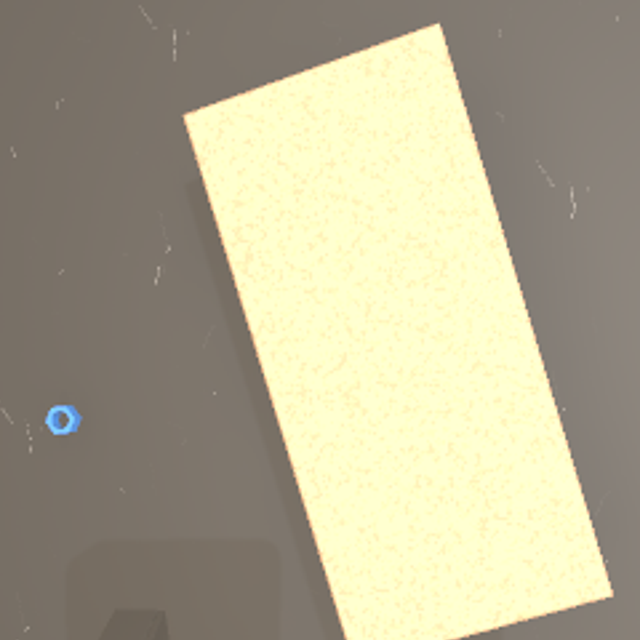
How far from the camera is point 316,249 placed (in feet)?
0.817

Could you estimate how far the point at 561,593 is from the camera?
225 millimetres

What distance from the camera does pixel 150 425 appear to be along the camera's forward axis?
1.014 ft

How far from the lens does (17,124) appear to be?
0.329m

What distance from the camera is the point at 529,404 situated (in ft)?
0.759

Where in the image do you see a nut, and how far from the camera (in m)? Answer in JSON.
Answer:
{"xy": [54, 420], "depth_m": 0.314}

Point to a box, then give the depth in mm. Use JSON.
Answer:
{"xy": [398, 348], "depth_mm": 241}

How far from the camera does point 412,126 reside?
0.805ft

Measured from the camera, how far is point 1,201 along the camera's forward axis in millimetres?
328
